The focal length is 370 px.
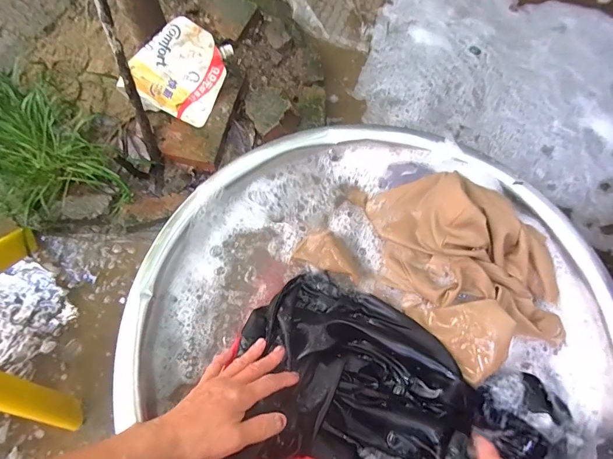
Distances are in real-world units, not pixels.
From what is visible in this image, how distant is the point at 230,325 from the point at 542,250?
1.496 ft

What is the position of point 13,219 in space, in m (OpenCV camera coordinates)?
(-0.500, -0.017, 0.633)

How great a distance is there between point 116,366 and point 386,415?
32.8 centimetres

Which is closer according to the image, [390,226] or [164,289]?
[164,289]

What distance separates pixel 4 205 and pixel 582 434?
94.4 cm

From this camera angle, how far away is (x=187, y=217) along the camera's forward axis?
0.529m

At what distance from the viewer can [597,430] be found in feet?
1.554

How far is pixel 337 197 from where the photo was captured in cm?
58.4

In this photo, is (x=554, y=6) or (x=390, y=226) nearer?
(x=390, y=226)

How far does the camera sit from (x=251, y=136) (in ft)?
2.439

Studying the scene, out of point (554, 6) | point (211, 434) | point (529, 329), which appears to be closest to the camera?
point (211, 434)

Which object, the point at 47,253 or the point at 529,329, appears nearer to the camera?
the point at 529,329

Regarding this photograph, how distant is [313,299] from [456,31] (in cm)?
78.5

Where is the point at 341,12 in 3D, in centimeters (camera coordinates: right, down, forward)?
(8.6, -54.1, 92.5)

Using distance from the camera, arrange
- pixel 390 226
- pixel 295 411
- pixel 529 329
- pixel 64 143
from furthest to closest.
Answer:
pixel 64 143 > pixel 390 226 > pixel 529 329 > pixel 295 411

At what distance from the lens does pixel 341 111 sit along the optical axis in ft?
2.678

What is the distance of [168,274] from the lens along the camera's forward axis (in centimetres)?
50.8

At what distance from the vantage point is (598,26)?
897 millimetres

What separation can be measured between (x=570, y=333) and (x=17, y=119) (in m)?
0.981

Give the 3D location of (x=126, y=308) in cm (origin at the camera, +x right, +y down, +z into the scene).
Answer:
(-22.5, 9.9, 46.4)

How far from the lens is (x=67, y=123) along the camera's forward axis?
0.689 m

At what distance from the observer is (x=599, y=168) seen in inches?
30.57

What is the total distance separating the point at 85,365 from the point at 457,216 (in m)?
0.631
